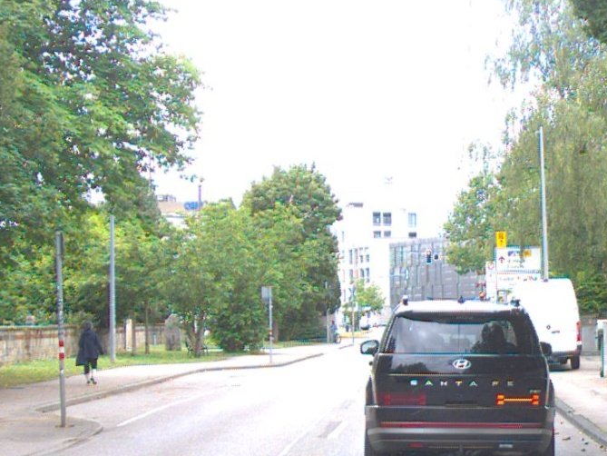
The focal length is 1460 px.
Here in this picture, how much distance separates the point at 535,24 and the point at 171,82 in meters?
24.6

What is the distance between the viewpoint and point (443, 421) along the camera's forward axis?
1325 centimetres

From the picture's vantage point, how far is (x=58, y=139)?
35.8 meters

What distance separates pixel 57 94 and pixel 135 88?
2915 mm

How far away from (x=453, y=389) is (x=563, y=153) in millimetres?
45943

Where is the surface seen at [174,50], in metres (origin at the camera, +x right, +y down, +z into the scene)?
(-3.55, -4.72, 42.36)

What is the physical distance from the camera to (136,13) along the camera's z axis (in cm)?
4236

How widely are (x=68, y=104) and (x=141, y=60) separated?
4298 millimetres

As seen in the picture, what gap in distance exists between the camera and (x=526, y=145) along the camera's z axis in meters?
61.3

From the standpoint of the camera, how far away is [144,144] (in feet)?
142

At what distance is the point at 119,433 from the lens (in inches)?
831

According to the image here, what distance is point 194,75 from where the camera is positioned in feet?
140

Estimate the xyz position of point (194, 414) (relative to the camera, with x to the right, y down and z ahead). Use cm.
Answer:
(-179, 295, 2451)

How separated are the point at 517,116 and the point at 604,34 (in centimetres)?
4030

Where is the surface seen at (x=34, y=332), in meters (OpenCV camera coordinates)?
(-9.93, 3.72, 55.97)

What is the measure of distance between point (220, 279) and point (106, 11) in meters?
22.4

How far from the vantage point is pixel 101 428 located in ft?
72.8

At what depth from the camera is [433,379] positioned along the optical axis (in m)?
13.3
